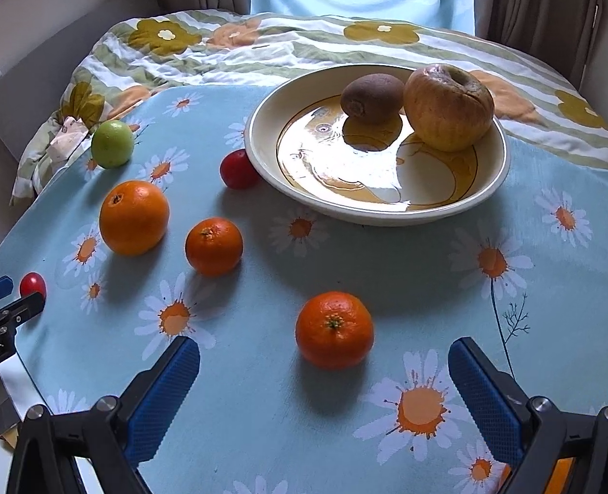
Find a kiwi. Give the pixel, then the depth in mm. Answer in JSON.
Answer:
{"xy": [372, 99], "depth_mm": 211}

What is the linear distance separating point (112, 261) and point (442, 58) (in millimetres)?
936

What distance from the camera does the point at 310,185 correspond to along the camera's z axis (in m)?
0.21

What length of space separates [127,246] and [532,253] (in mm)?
284

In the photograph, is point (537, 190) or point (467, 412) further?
point (537, 190)

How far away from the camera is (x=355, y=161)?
215 millimetres

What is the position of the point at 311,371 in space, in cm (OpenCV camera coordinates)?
(0.3, 6.5, 14.7)

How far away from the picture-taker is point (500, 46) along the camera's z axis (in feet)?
2.44

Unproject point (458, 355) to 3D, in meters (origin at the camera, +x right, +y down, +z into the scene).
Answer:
(0.058, 0.041, 0.096)

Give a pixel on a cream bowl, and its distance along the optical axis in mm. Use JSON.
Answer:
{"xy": [498, 168], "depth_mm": 163}

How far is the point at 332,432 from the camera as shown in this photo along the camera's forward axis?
12.7 centimetres

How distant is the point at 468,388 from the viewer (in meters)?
0.09

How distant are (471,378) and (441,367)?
0.06m

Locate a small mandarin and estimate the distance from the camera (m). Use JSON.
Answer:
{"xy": [335, 331], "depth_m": 0.128}

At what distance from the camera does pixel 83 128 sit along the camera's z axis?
73.2 centimetres

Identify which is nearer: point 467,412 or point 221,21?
point 467,412

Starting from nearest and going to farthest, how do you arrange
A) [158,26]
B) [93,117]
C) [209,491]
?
[209,491], [93,117], [158,26]

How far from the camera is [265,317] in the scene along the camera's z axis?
16.6 centimetres

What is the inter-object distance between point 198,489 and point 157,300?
0.12 metres

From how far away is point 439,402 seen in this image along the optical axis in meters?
0.13

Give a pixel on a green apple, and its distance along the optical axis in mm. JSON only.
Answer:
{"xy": [113, 143], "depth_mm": 248}

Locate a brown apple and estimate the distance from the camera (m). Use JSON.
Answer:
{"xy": [448, 106], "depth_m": 0.164}
